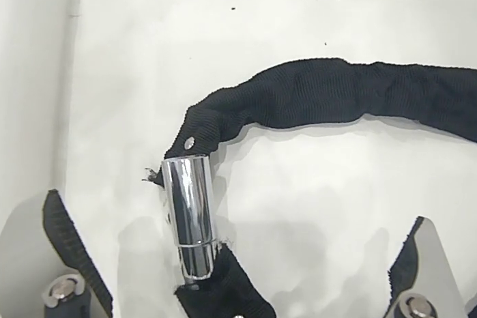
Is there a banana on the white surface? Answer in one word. No
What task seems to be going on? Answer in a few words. Handling a bike lock
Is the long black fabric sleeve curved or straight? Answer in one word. Curved
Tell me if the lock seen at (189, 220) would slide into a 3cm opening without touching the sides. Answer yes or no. yes
